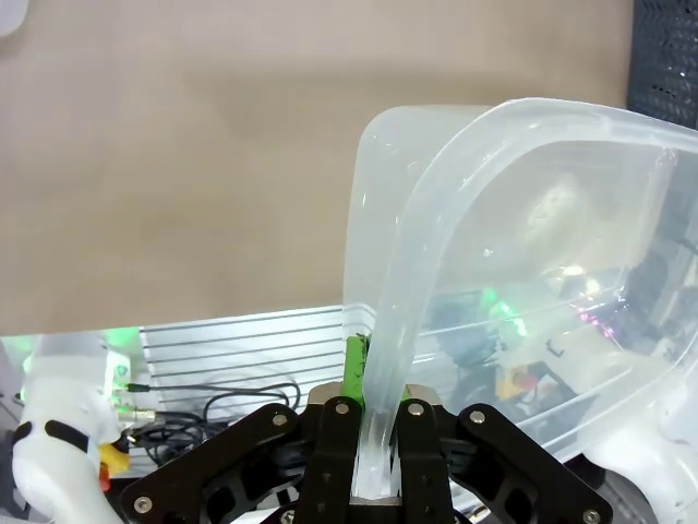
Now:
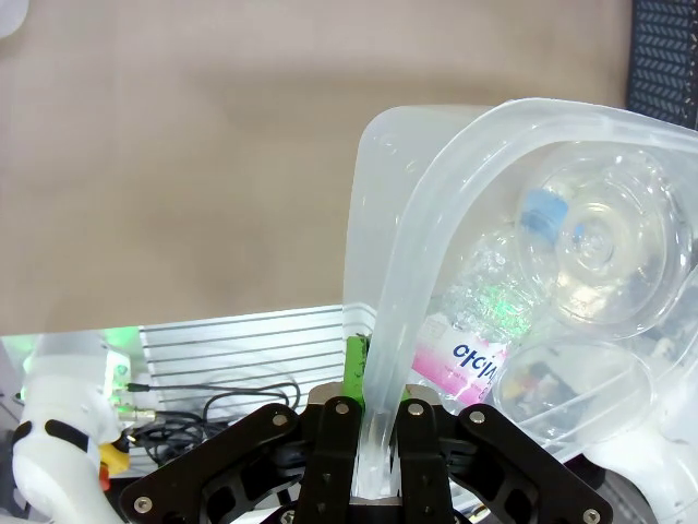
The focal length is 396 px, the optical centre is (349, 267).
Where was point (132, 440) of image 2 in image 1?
[132, 440]
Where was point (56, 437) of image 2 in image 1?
[55, 437]
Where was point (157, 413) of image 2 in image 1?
[157, 413]
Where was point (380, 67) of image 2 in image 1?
[381, 66]
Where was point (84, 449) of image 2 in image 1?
[84, 449]
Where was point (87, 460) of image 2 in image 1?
[87, 460]
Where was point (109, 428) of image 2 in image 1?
[109, 428]
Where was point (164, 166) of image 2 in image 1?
[164, 166]
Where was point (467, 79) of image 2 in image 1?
[468, 79]
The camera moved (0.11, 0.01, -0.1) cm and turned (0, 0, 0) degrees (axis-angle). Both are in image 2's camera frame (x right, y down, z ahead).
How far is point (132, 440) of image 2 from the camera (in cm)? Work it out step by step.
Match in image 1: (132, 440)
Lens distortion: too large to triangulate
Depth by eye ≈ 58.3 cm
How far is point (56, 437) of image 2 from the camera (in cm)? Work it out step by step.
Match in image 1: (55, 437)
Lens distortion: too large to triangulate
Depth by eye ≈ 31.9 cm
